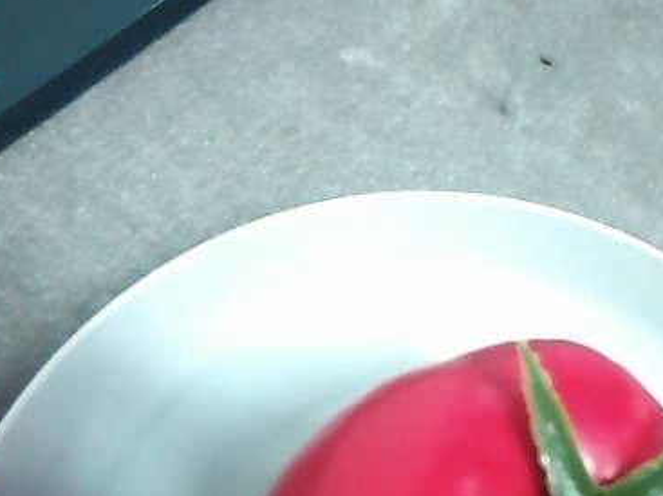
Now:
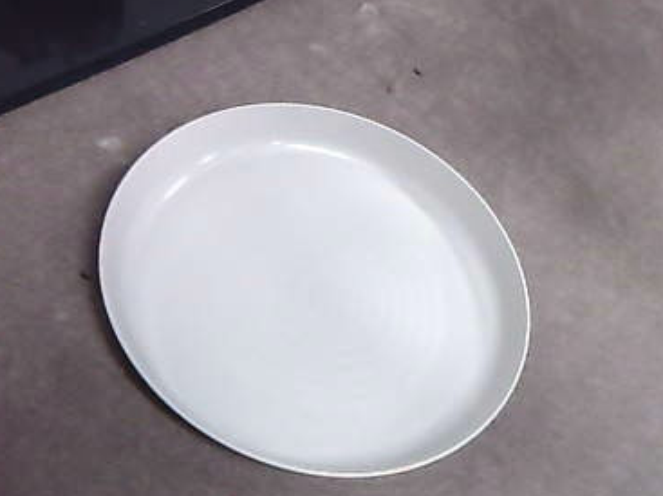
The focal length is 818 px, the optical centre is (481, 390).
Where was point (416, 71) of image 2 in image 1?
[544, 60]
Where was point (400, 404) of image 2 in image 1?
out of view
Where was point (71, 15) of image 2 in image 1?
out of view
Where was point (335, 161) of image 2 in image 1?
[436, 296]
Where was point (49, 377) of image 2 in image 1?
out of view
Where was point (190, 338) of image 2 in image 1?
out of view
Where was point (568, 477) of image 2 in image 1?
out of view
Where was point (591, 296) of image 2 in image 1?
out of view
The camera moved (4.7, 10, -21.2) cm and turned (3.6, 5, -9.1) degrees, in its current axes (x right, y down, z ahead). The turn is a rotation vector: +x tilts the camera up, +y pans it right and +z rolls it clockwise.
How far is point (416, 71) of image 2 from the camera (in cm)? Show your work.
Match in image 1: (544, 60)
Lens distortion: small
Without the rotation = (544, 60) rotated by (-3.6, -5, 9.1) degrees = (518, 128)
Parallax in x = 518 - 416 = 102 px
Pixels from centre = 518 - 481 = 37 px
Depth = (focal length * move right - pixels from centre * move ahead) / parallax = (818 * 4.7 - 37 * (-21.2)) / 102 = (3844.6 - (-784.4)) / 102 = 4629 / 102 = 45.4 cm
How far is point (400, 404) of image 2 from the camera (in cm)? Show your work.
Match in image 1: out of view, so can't triangulate
Depth ~ 36.3 cm
